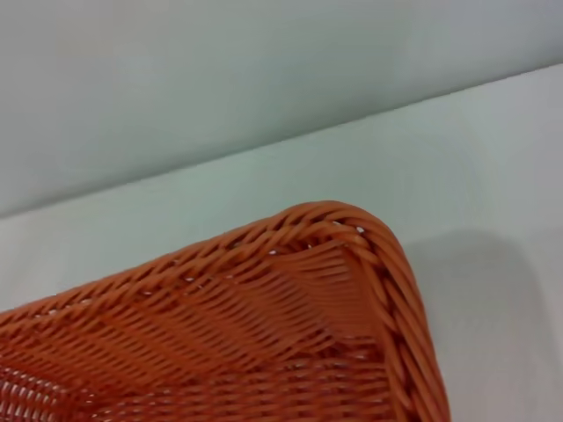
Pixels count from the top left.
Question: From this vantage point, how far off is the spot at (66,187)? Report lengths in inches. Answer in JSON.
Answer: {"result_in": 21.9}

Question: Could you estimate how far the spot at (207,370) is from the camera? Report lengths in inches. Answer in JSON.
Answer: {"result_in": 13.0}

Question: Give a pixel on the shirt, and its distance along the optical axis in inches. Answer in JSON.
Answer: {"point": null, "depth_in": null}

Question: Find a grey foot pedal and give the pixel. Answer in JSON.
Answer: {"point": null}

